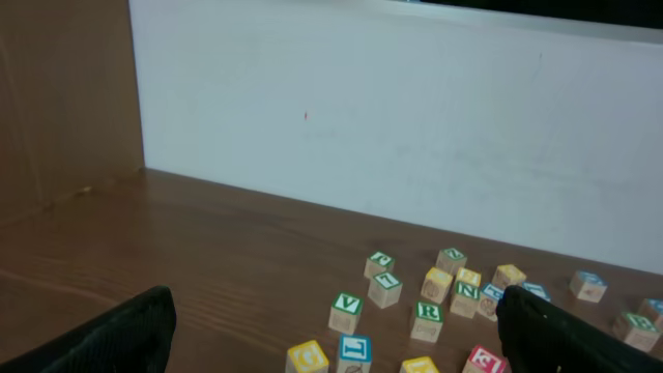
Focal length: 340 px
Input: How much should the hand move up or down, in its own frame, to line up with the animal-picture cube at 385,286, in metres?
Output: Down 0.222 m
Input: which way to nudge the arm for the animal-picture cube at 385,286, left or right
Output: Right
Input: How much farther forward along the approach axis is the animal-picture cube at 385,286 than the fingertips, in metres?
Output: Roughly 0.250 m
